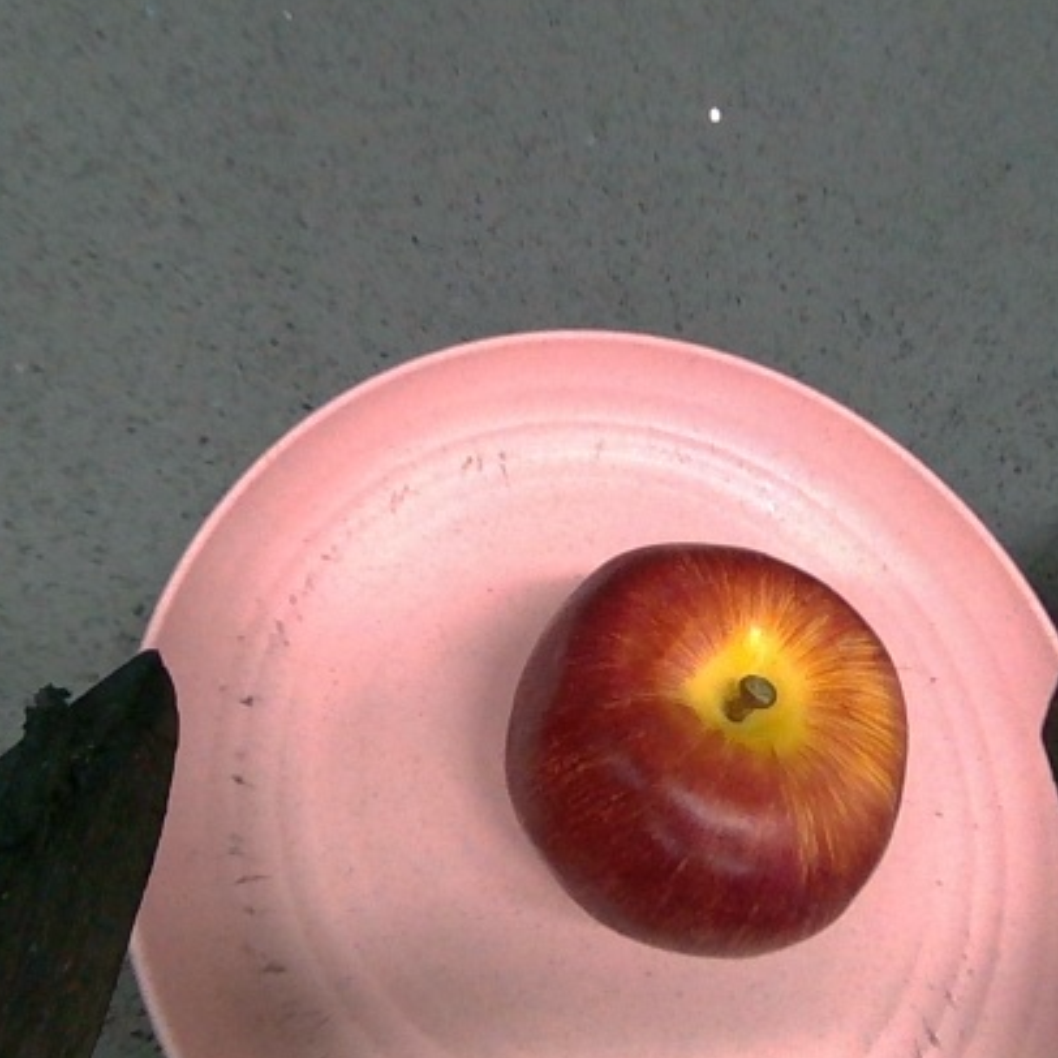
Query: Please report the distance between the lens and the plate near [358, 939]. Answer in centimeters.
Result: Close to 22.4 centimeters.
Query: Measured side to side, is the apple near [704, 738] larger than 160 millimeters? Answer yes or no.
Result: no
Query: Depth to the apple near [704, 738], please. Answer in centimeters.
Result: Roughly 18.3 centimeters from the viewpoint.
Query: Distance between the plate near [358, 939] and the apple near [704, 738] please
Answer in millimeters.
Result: approx 94 millimeters
